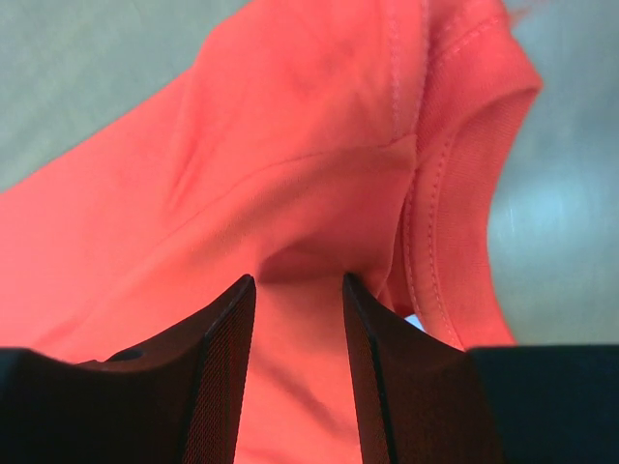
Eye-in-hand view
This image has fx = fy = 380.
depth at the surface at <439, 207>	13 cm
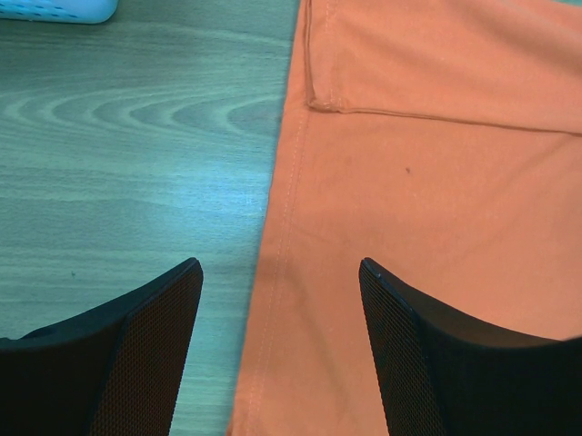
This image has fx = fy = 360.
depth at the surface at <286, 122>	23 cm
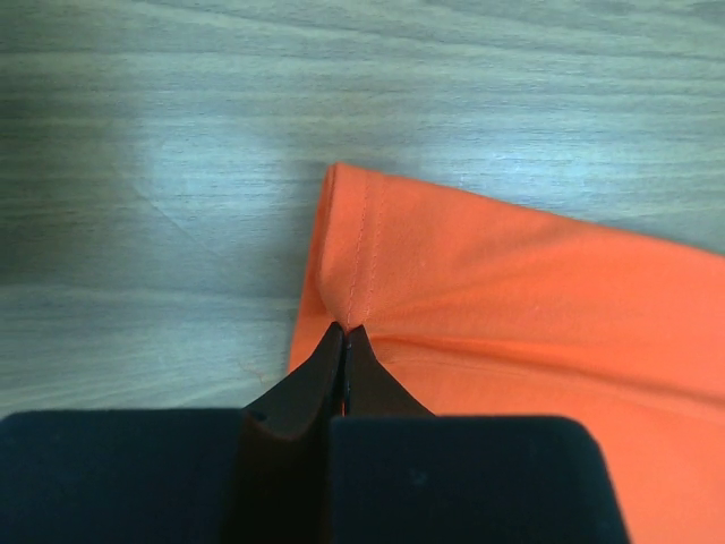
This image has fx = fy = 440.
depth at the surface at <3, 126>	16 cm
